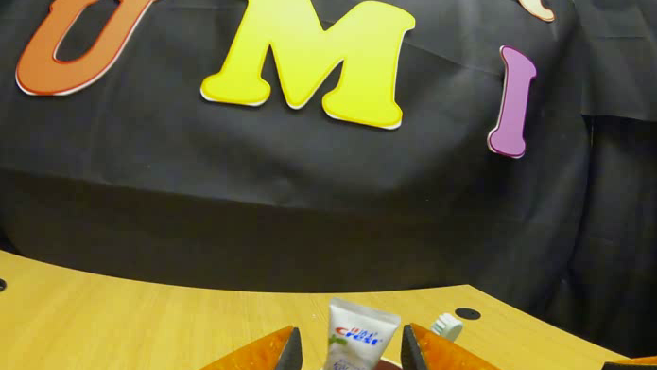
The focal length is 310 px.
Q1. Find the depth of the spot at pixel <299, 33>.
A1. Estimated at 458 mm.

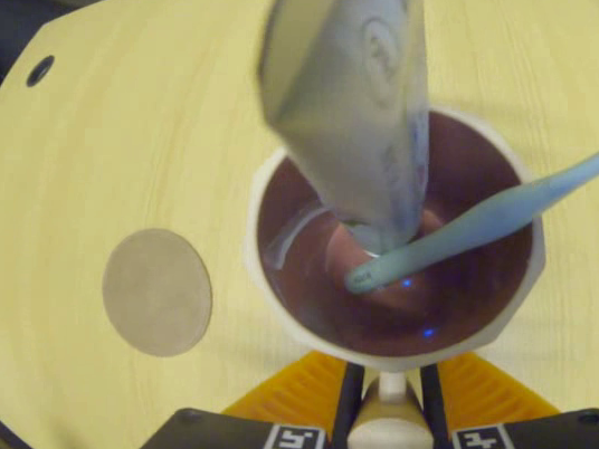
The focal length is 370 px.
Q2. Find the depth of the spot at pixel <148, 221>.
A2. Estimated at 215 mm.

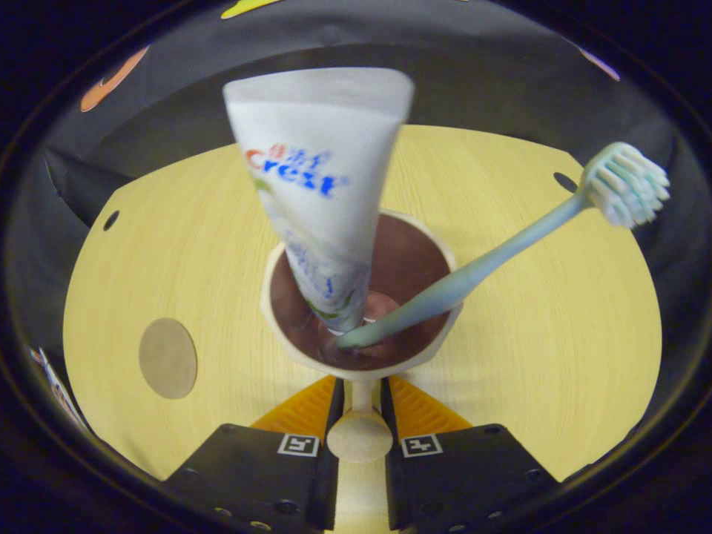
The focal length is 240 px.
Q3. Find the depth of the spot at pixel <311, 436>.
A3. Estimated at 65 mm.

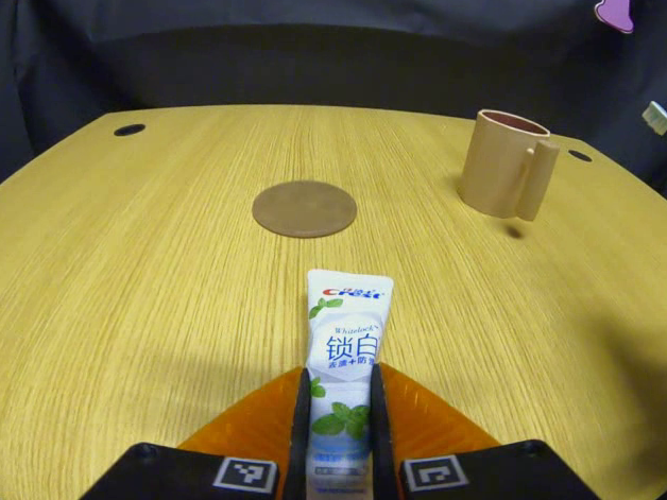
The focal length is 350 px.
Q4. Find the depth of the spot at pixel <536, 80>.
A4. Estimated at 514 mm.

